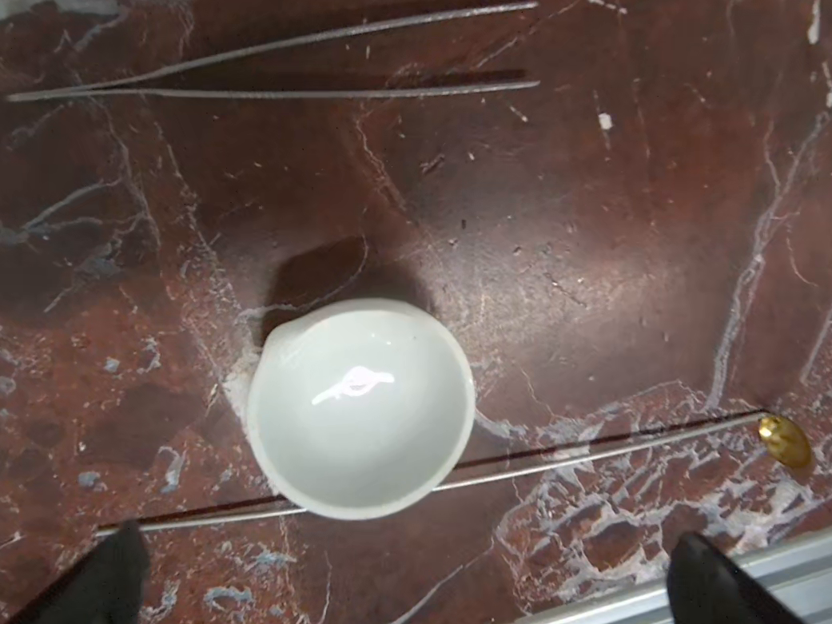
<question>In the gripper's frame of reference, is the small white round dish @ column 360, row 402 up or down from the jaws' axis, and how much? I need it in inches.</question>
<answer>You'd move 0.9 inches down.</answer>
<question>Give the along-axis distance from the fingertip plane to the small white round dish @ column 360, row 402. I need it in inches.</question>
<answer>2.6 inches in the pointing direction.</answer>
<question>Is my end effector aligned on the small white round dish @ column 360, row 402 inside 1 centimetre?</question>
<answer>No</answer>
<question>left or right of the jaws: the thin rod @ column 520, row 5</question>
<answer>right</answer>
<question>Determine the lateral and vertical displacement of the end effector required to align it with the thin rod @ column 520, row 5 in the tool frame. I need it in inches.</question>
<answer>It's 1.4 inches right and 3.1 inches up in the gripper's frame.</answer>
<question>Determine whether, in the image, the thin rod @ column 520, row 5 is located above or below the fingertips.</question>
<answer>The thin rod @ column 520, row 5 appears above the fingertips in the image.</answer>
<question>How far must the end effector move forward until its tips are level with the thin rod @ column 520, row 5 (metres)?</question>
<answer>0.101 metres.</answer>
